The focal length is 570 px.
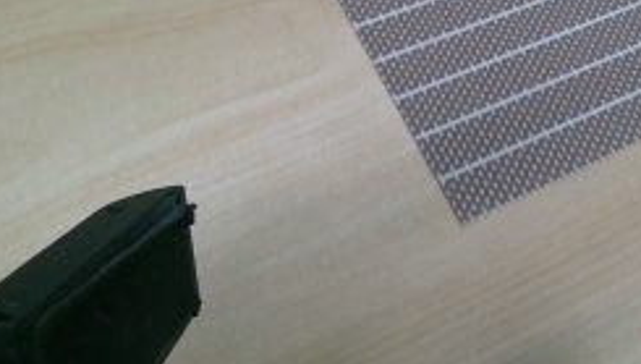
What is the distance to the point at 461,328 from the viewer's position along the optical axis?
126 millimetres

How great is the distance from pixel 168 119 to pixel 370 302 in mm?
70

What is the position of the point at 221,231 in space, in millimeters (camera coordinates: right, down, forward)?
(-23, 12, 140)

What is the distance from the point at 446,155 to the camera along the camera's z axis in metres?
0.143

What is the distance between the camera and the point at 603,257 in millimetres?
129

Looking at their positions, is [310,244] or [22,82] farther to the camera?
[22,82]

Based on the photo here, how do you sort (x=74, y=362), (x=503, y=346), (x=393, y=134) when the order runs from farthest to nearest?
(x=393, y=134) > (x=503, y=346) > (x=74, y=362)

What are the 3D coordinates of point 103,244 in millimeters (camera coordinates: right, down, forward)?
(-26, 8, 75)

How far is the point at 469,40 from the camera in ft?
0.510

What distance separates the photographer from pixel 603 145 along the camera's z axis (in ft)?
0.460

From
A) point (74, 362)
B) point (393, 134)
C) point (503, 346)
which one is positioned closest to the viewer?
point (74, 362)

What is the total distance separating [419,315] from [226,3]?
10.2 cm

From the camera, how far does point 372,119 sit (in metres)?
0.148

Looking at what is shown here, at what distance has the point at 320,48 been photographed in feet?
0.518

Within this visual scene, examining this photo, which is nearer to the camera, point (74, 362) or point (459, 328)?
point (74, 362)

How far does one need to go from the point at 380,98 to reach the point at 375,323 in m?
0.059

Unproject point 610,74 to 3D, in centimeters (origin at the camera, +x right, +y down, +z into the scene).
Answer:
(8.1, -3.0, 14.8)

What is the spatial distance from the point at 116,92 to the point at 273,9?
0.155 ft

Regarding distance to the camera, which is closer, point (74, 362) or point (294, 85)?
point (74, 362)

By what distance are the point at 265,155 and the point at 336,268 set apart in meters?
0.034

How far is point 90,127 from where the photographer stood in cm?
15.4

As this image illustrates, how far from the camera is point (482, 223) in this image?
13.5 cm

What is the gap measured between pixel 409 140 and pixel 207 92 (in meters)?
0.054
